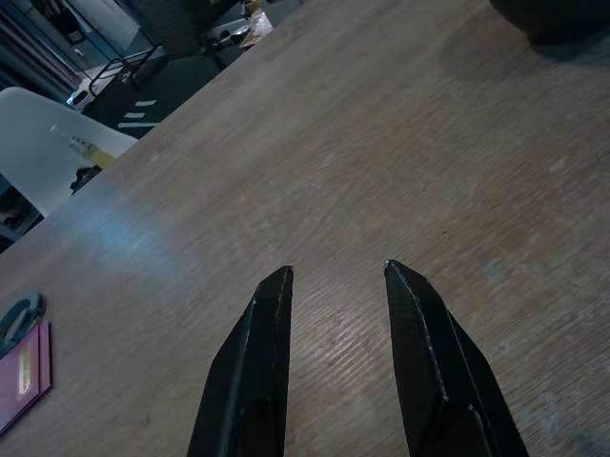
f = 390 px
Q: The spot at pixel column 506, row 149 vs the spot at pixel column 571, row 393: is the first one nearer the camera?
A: no
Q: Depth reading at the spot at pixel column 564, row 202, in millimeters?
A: approx. 169 mm
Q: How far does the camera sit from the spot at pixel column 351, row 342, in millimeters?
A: approx. 178 mm
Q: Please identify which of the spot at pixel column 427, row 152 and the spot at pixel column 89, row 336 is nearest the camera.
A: the spot at pixel column 427, row 152
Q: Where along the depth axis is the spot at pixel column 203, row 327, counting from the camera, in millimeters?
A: approx. 229 mm
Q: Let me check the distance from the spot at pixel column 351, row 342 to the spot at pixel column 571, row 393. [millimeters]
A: approx. 85 mm
